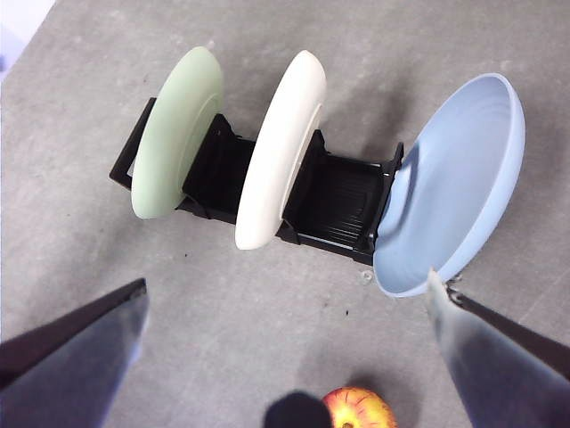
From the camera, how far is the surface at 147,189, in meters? ~0.376 meters
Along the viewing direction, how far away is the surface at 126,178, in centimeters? ~46.8 centimeters
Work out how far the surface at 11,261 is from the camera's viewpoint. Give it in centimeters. ~58.9 centimeters
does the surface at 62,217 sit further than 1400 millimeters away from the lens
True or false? false
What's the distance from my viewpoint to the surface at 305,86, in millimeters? ~323 millimeters
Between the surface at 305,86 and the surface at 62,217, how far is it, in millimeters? ~451 millimeters
